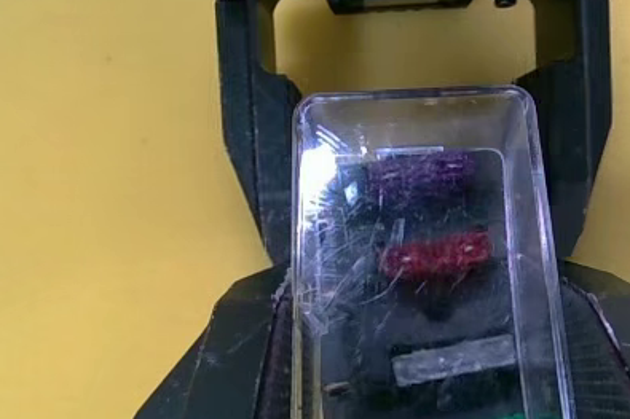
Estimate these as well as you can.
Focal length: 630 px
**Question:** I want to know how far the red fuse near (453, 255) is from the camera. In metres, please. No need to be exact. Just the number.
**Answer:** 0.10

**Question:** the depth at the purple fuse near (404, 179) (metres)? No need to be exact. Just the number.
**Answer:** 0.10

